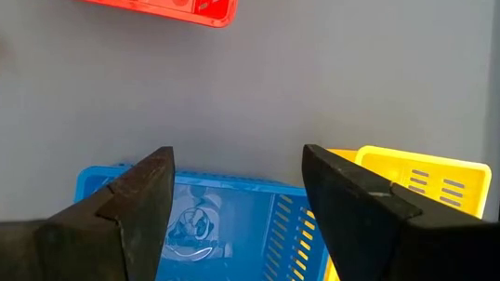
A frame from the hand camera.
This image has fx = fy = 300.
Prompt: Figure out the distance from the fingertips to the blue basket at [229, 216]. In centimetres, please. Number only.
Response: 13

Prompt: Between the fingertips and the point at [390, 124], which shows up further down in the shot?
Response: the fingertips

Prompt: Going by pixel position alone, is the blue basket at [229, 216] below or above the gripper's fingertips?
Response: below

